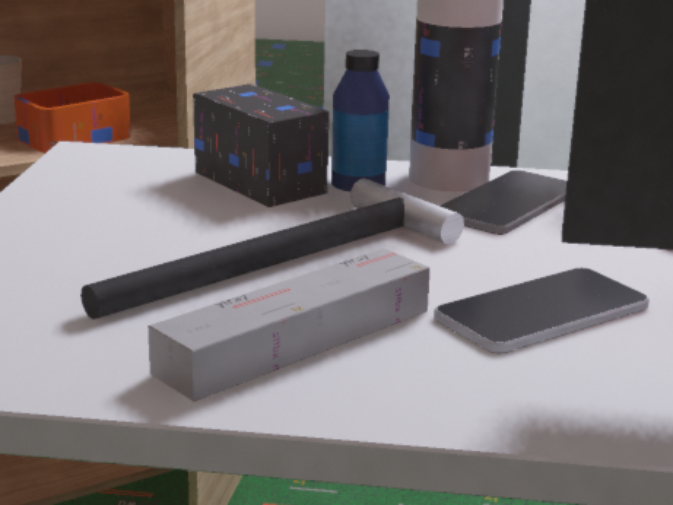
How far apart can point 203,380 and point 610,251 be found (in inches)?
15.65

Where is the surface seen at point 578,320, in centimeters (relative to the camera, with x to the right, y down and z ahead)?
(16.8, 4.7, 83.8)

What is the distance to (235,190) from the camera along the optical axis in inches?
43.08

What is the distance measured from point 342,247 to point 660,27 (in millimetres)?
346

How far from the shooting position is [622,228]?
0.76m

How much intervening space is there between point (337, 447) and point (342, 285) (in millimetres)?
150

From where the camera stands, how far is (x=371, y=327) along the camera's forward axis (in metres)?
0.83

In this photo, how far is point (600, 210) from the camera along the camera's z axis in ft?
2.49

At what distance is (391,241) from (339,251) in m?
0.05

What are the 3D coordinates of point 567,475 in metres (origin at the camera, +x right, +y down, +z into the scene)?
(0.131, 0.126, 0.686)

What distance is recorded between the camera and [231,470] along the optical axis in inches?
28.06

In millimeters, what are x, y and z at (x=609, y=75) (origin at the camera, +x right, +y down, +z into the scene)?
(163, -106, 727)

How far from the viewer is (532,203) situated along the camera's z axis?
1.06m

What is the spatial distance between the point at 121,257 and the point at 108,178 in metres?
0.20

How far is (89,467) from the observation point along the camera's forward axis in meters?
2.13

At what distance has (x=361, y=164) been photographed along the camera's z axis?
3.581 ft

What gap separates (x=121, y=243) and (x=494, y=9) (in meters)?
0.38

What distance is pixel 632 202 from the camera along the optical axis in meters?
0.75
